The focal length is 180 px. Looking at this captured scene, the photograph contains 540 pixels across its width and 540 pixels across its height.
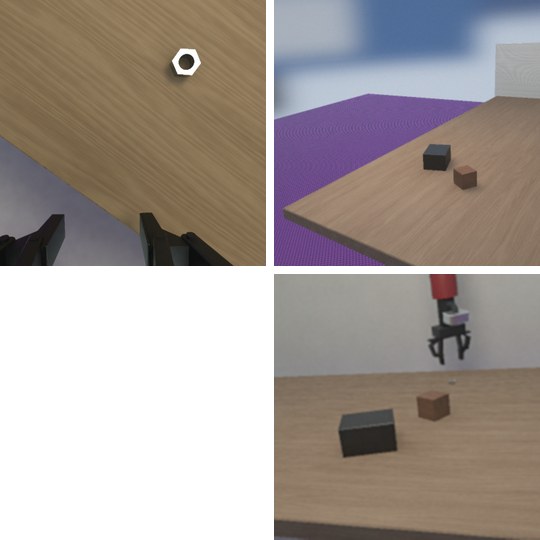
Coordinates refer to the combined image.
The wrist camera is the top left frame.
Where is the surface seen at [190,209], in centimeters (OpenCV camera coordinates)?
(4.3, 5.7, 14.2)

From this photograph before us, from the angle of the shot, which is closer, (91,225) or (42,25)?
(42,25)

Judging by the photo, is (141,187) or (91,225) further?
(91,225)

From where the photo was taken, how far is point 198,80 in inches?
5.24

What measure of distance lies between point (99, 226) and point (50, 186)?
158mm

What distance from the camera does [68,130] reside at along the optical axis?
0.132 m

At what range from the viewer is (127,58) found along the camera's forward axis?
0.424 ft

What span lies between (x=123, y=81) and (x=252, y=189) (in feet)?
0.401

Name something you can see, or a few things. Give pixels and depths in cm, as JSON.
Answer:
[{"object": "nut", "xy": [191, 59], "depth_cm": 12.7}]

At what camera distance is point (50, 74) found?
12.8 centimetres

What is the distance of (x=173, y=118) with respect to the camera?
0.443 feet

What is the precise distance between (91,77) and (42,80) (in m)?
0.036

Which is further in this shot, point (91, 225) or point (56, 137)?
point (91, 225)

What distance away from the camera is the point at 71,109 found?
0.430ft

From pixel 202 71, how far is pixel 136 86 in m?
0.047

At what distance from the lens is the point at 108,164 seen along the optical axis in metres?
0.136

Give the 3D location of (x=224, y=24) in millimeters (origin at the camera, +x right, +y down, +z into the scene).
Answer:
(61, -73, 130)

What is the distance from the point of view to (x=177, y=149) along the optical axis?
5.41 inches
